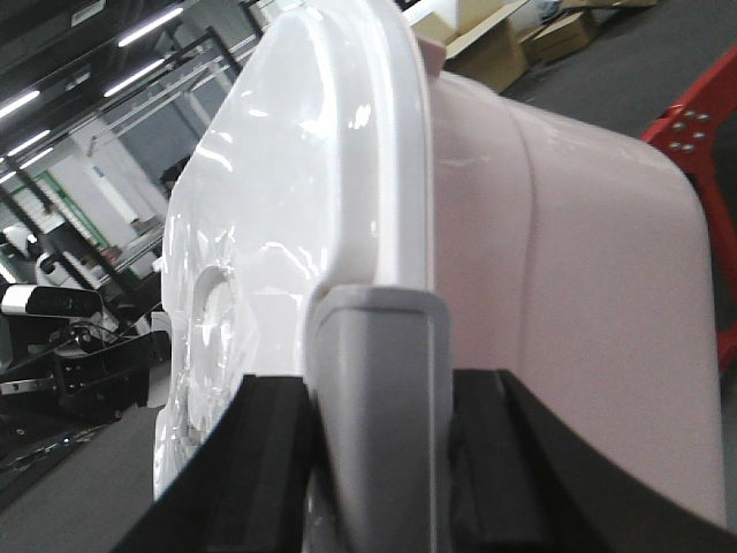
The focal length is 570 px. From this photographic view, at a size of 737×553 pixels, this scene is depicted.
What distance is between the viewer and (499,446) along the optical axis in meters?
0.089

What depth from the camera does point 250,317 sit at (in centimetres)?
19.4

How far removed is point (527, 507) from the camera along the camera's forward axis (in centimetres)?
7.7

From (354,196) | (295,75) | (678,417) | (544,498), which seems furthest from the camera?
(678,417)

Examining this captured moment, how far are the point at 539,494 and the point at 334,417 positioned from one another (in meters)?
0.038

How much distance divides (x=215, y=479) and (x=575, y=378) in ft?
0.499

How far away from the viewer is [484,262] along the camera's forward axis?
17.7 cm

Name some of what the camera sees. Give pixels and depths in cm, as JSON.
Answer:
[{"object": "grey clip", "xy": [374, 346], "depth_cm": 10.2}, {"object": "white bin", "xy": [554, 265], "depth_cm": 19.6}]

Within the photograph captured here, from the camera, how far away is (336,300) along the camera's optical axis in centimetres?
11.0

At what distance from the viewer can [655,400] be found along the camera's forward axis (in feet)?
0.760

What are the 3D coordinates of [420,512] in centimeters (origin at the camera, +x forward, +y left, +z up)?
(10.0, -0.9, -4.5)

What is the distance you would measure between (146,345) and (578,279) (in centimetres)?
33.8

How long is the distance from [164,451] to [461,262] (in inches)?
8.29

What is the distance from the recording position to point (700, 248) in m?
0.259

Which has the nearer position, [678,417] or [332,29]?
[332,29]

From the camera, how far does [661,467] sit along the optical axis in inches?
9.14

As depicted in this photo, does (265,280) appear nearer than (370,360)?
No

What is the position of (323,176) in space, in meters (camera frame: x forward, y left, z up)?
(0.153, 0.012, 0.021)
